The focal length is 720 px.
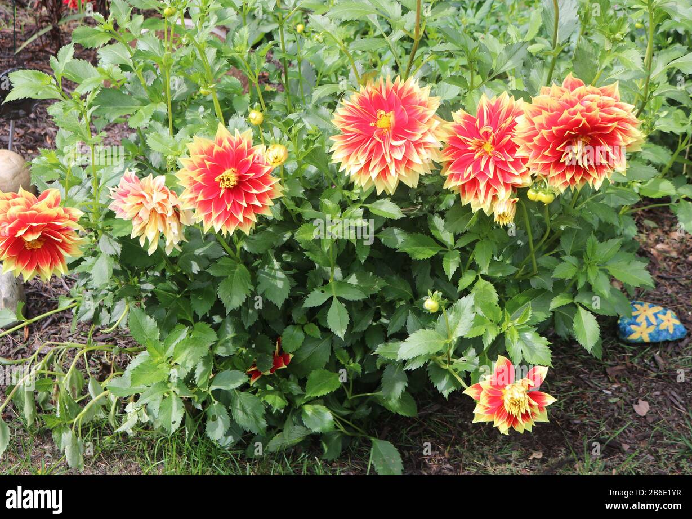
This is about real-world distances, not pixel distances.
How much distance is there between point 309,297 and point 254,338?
338 millimetres

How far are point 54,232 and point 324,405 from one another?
3.31ft

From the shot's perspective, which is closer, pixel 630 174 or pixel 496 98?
pixel 496 98

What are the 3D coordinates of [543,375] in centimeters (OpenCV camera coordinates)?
(53, 31, 192)

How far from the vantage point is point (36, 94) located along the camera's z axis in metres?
2.05

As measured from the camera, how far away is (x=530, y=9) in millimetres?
4013

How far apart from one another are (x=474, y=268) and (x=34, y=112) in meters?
2.67

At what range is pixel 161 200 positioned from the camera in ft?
5.90

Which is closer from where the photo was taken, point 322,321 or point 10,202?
point 10,202

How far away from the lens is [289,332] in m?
2.21

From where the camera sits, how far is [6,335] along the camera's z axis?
2907mm

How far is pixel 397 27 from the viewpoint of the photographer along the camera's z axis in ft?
6.60

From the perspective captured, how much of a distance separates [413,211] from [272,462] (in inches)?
38.8

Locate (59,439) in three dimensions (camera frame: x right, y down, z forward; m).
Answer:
(-0.91, 0.57, 2.29)

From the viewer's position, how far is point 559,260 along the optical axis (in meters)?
2.29

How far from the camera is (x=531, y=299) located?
2251mm

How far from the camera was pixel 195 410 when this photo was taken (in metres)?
2.59

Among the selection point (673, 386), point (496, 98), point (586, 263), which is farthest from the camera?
point (673, 386)

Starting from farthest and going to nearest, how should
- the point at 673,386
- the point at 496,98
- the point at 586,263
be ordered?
the point at 673,386 → the point at 586,263 → the point at 496,98

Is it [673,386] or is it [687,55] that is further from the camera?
[673,386]

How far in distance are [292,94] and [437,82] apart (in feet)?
1.90

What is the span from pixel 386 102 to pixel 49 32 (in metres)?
2.98

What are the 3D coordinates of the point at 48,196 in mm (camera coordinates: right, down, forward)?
(-786, -167, 1894)
